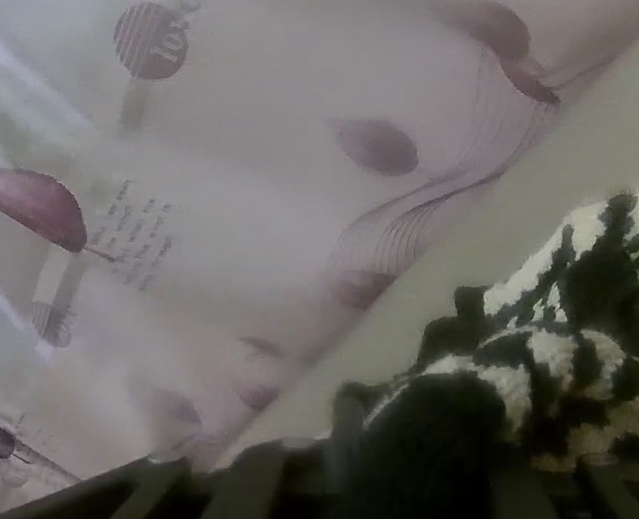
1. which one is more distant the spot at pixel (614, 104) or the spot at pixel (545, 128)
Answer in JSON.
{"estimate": "spot at pixel (545, 128)"}
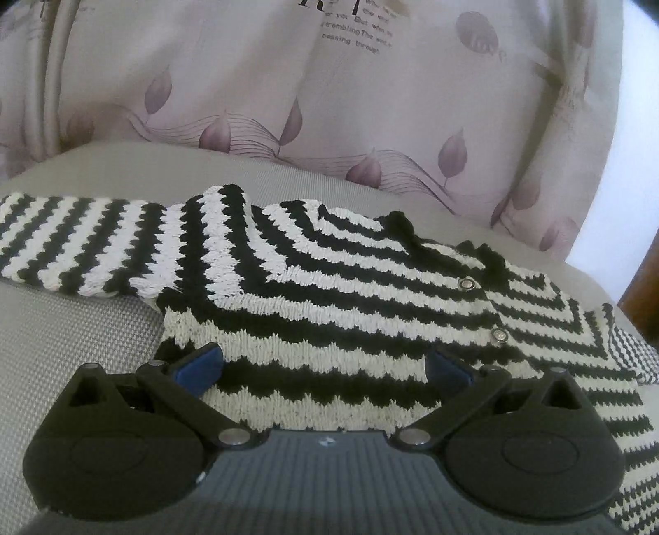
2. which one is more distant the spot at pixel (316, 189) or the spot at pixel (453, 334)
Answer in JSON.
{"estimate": "spot at pixel (316, 189)"}
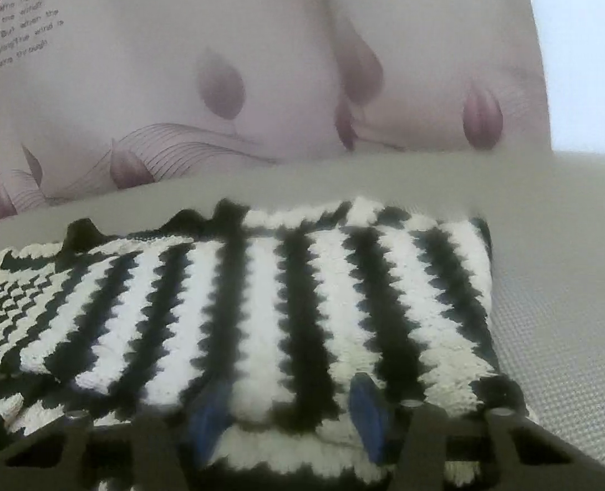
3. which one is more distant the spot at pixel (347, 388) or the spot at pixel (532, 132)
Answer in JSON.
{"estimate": "spot at pixel (532, 132)"}
